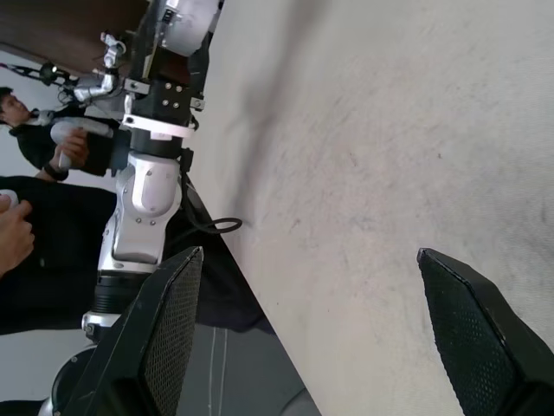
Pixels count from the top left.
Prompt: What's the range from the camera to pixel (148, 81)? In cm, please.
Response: The camera is separated from pixel (148, 81) by 28.9 centimetres.

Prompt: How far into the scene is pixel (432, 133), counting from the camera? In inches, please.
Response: Measured from the camera, pixel (432, 133) is 7.2 inches away.

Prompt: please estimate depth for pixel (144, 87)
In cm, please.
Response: Seen from the camera, pixel (144, 87) lies at a depth of 28.7 centimetres.

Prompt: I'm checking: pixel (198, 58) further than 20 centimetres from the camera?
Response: yes

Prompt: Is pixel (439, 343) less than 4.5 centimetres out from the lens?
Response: no

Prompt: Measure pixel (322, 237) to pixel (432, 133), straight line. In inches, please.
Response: Taking depth into account, pixel (322, 237) and pixel (432, 133) are 4.0 inches apart.

